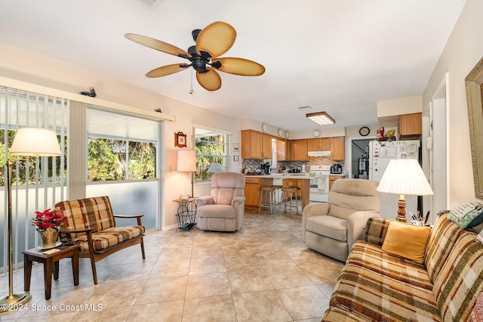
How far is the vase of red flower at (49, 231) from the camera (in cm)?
207.8
